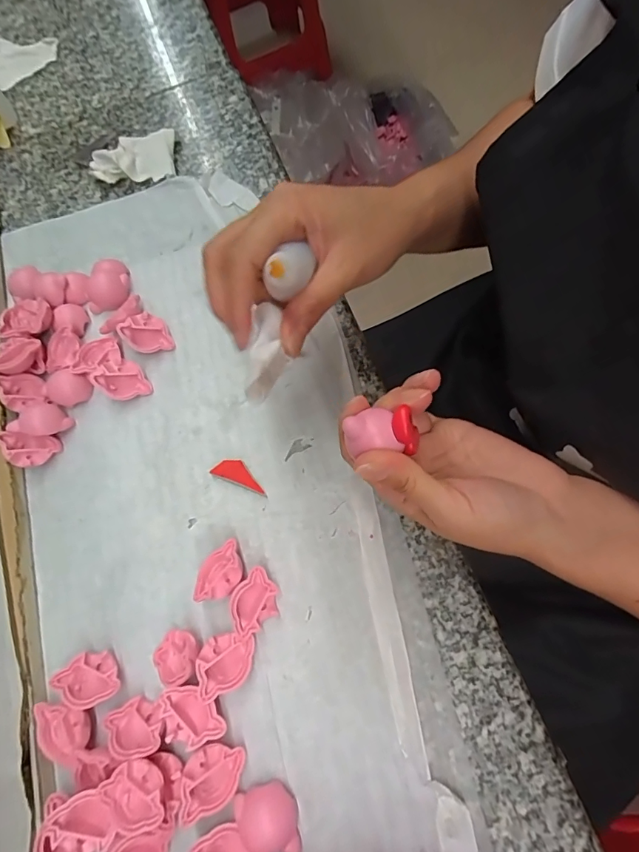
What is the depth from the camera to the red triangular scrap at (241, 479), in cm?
28.2
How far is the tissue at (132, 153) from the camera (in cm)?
38.0
